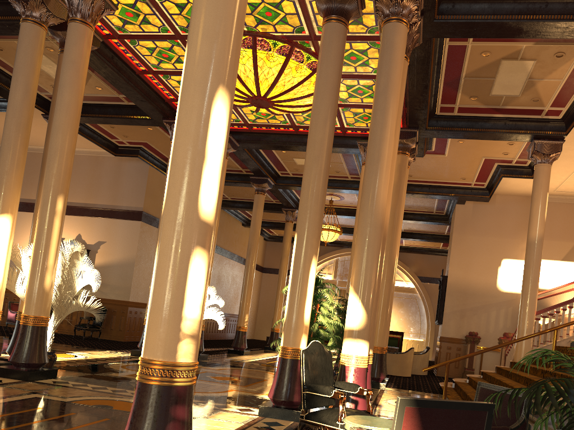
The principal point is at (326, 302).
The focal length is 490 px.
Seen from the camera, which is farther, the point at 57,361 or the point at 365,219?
the point at 57,361

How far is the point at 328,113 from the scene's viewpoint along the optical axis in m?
6.52

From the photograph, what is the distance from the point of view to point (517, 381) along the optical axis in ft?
28.8

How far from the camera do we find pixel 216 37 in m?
3.10

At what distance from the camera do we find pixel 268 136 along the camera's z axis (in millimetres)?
12991

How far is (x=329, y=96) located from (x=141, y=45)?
16.5ft

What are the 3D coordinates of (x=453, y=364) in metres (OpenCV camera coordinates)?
(4.33, 2.12, 16.33)

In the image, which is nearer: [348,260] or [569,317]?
[569,317]

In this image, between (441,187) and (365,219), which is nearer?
(365,219)

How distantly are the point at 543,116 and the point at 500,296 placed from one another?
7.14 metres

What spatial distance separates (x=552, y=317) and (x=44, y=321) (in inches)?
465

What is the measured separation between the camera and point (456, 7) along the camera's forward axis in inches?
280

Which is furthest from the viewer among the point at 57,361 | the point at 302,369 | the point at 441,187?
the point at 441,187

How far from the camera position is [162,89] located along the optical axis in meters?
11.1

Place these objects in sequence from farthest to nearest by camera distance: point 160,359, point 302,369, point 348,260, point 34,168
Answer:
1. point 348,260
2. point 34,168
3. point 302,369
4. point 160,359

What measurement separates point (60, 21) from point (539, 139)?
31.2 feet

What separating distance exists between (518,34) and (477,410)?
22.1 feet

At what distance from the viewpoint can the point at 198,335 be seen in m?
3.14

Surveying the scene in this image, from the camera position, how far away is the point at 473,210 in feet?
54.5

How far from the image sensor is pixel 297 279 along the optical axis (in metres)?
6.40

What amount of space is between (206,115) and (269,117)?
31.4ft

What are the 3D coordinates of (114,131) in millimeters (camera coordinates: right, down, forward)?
(-6270, -4990, 14299)

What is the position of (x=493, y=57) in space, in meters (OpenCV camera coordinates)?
(2.86, -4.24, 8.46)
